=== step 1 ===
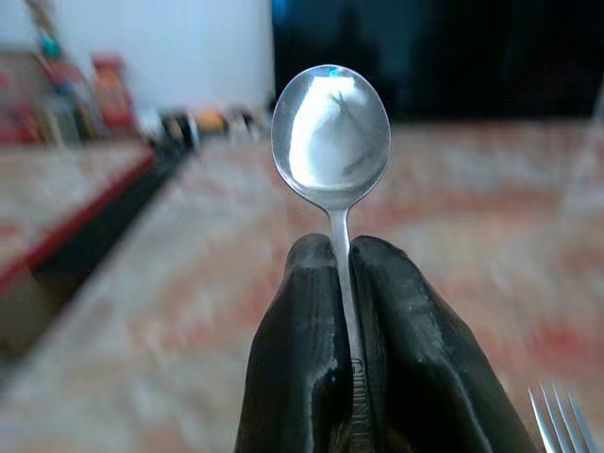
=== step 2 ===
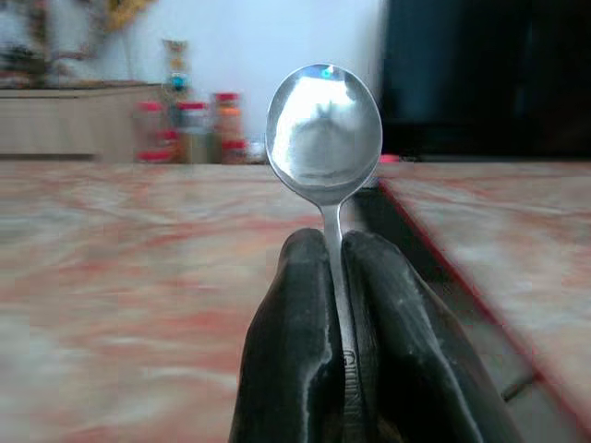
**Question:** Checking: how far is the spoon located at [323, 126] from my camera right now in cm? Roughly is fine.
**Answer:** 13

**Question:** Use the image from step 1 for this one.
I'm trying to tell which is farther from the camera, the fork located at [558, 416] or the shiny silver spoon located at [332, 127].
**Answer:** fork

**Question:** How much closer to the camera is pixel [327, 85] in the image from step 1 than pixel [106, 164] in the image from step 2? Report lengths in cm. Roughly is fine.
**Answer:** 72

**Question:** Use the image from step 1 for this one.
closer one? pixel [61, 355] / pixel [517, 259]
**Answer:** pixel [61, 355]

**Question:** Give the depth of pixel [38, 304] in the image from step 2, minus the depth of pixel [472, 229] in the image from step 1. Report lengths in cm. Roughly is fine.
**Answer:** -6

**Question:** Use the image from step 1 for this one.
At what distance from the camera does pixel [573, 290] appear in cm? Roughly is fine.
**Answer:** 29

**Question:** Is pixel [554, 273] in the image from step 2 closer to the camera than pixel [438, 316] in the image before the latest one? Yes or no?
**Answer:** No

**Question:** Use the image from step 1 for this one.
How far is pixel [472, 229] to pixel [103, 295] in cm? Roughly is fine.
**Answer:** 34

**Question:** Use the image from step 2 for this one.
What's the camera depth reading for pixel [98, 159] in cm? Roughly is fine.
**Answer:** 105

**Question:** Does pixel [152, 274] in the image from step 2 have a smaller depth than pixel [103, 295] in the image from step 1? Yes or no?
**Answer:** No

